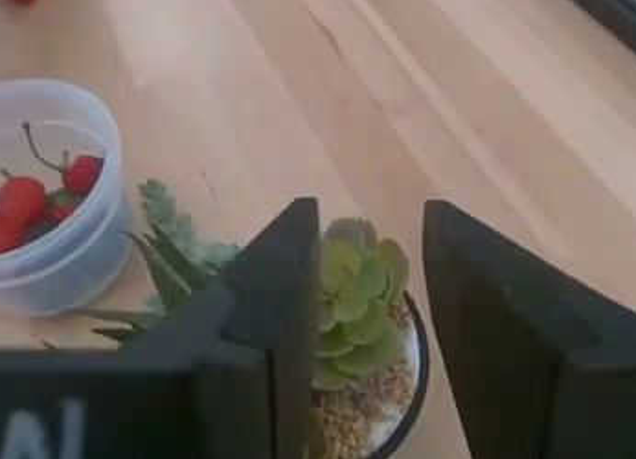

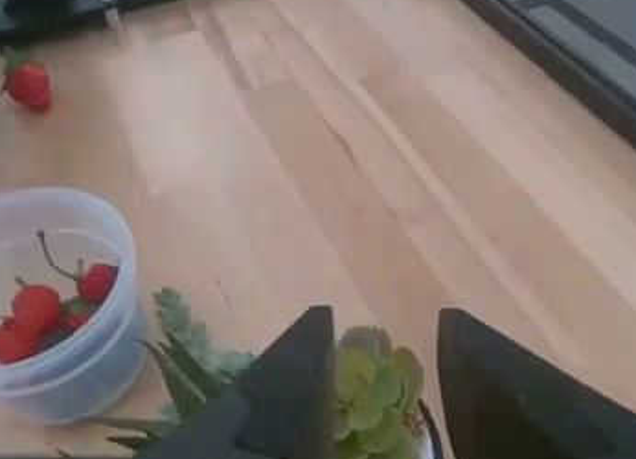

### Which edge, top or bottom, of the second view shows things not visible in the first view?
top

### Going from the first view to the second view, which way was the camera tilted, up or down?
up

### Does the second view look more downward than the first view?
no

